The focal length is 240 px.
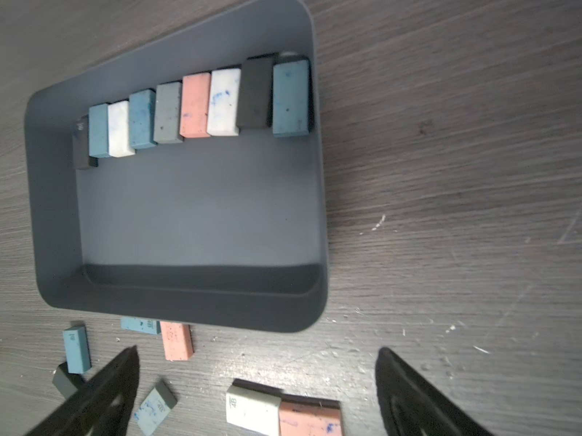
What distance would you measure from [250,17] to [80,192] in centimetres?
23.1

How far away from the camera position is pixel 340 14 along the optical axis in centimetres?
17.3

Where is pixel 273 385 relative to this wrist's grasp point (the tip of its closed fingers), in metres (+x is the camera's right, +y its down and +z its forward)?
(-0.005, 0.076, 0.103)

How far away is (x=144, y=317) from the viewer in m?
0.187

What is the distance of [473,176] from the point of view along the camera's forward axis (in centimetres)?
15.8

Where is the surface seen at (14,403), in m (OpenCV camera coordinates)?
(-0.398, 0.249, 0.304)

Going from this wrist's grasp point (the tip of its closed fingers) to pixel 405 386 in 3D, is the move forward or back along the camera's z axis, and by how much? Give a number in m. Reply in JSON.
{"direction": "back", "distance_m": 0.018}

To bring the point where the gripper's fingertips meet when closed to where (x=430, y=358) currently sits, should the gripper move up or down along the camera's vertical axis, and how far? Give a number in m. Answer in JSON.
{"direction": "down", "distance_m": 0.033}

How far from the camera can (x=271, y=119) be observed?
7.10 inches

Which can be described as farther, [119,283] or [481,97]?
[119,283]

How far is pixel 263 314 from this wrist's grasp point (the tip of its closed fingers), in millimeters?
77

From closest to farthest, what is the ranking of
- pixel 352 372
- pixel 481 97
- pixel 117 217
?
pixel 481 97 → pixel 352 372 → pixel 117 217

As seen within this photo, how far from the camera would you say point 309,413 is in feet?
0.595

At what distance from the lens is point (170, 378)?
225mm

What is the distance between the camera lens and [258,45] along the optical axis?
16.9 centimetres

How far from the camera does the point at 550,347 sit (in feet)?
0.497

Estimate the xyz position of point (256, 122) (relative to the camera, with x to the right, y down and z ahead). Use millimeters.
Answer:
(-26, -65, 177)

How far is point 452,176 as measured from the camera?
6.33 inches

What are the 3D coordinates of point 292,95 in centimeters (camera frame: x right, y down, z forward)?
(0.0, -7.9, 17.0)

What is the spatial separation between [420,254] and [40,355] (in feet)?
1.483

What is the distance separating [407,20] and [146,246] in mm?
264

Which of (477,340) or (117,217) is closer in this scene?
(477,340)

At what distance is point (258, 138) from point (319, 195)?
0.063 metres

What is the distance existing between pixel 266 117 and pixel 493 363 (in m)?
0.202

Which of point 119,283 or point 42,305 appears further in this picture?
point 42,305

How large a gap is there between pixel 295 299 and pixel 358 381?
6.8 cm

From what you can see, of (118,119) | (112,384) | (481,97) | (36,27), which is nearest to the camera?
(112,384)
